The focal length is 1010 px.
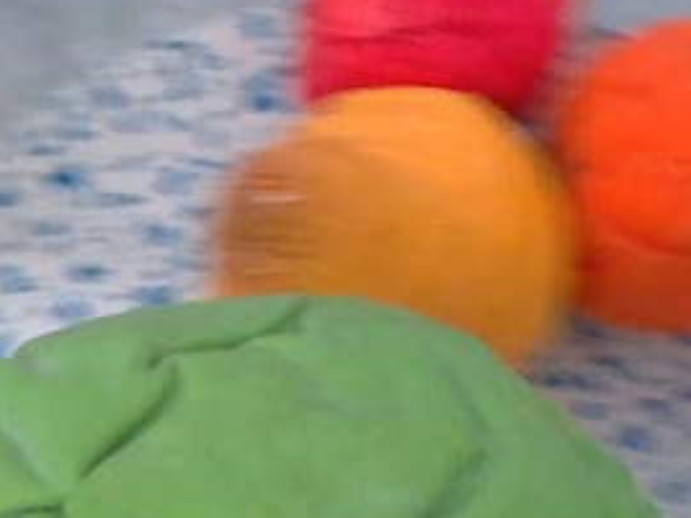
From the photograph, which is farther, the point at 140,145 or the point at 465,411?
the point at 140,145

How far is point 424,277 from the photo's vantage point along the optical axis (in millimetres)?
172

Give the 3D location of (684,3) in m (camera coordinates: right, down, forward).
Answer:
(0.088, -0.066, 0.284)

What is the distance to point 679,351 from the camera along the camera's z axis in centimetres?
22.9

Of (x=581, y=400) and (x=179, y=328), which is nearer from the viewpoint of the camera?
(x=179, y=328)

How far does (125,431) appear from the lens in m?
0.073

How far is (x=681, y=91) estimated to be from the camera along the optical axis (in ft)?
0.635

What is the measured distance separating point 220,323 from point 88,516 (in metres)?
0.023

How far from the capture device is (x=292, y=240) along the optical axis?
0.152m

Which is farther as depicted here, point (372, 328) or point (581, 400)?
point (581, 400)

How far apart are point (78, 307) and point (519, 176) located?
0.348 feet

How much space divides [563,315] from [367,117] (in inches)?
2.92

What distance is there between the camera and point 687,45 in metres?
0.200

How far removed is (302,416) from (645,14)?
0.767 ft

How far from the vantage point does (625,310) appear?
207 mm

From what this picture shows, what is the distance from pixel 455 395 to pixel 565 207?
0.411 ft

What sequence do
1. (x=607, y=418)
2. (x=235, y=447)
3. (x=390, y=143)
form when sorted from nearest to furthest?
(x=235, y=447), (x=390, y=143), (x=607, y=418)

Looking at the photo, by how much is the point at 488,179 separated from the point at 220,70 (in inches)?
3.97

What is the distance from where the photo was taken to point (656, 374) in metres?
0.226

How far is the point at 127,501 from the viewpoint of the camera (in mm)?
68

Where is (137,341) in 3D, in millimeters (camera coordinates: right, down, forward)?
(-17, 7, 81)

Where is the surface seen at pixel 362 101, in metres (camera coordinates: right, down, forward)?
(0.003, -0.029, 0.193)

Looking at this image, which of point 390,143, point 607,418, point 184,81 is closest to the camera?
point 390,143
